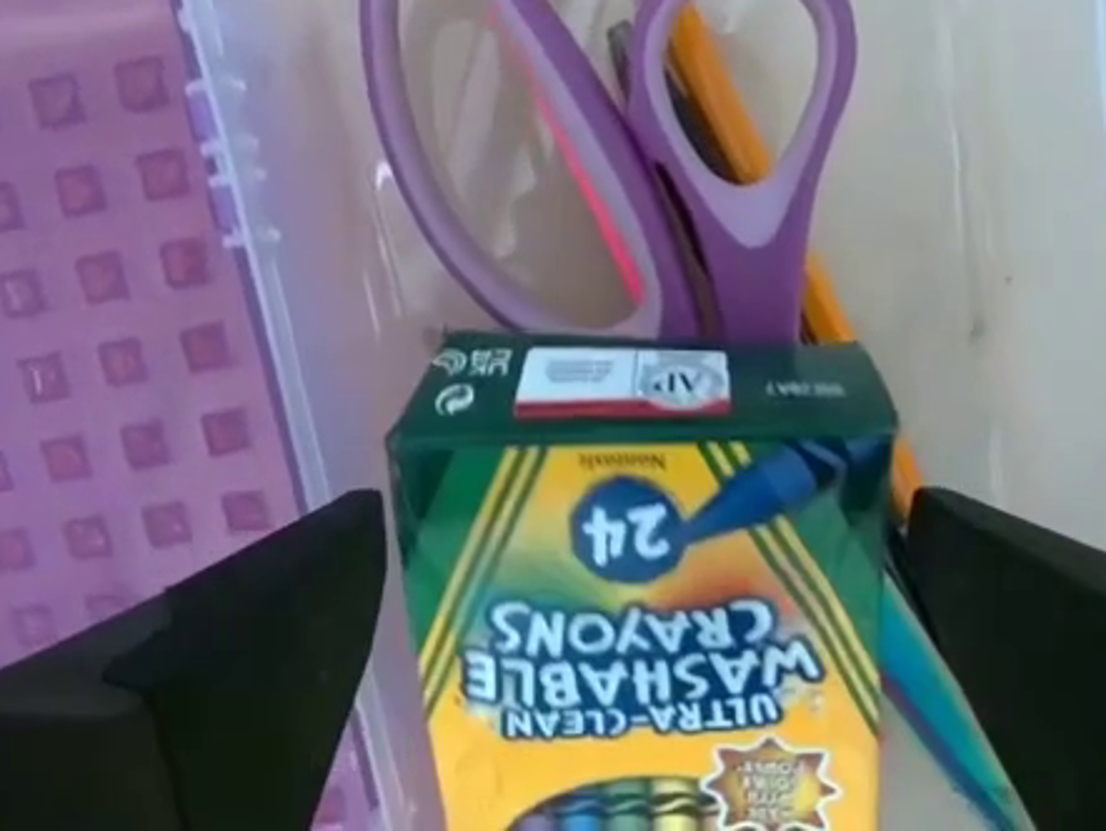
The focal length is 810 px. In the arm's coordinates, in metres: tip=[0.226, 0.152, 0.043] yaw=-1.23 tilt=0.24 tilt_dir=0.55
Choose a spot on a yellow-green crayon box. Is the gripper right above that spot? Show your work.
Yellow-green crayon box: pixel (641, 481)
Going straight down, the gripper lands at: (654, 530)
Offset right in the picture ≈ -0.002 m
Offset up in the picture ≈ 0.007 m
Picture right, in the arm's axes = (cos(yaw), sin(yaw)) = (cos(-1.23), sin(-1.23)) = (0.334, -0.942)
Picture up, in the arm's axes = (-sin(yaw), cos(yaw)) = (0.942, 0.334)
Move = offset right × picture right + offset up × picture up = -0.002 × (0.334, -0.942) + 0.007 × (0.942, 0.334) = (0.006, 0.004) m
New position = tip + move = (0.226, 0.152) + (0.006, 0.004) = (0.232, 0.156) m
Distance to move = √(0.006² + 0.004²) = 0.007 m
Lined up (within 0.02 m)? 0.007 < 0.02, so yes
